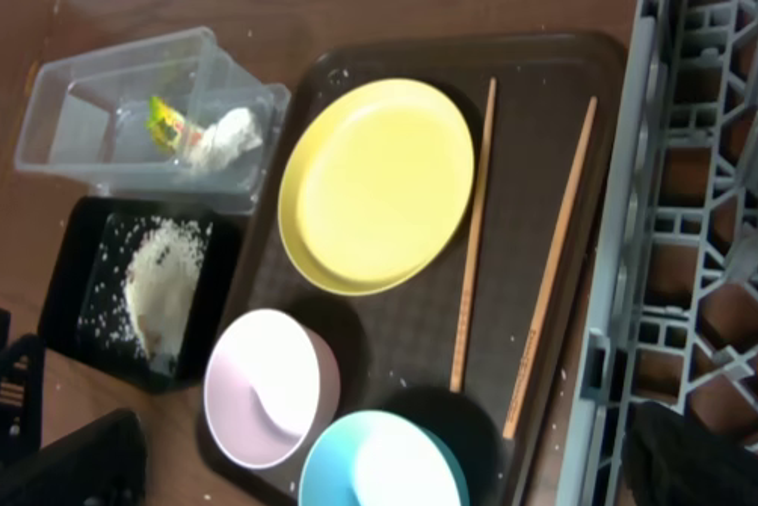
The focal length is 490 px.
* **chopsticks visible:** Yes.
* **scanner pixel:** Not in this picture.
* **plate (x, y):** x=375, y=182
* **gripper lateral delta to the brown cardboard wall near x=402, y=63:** Not visible.
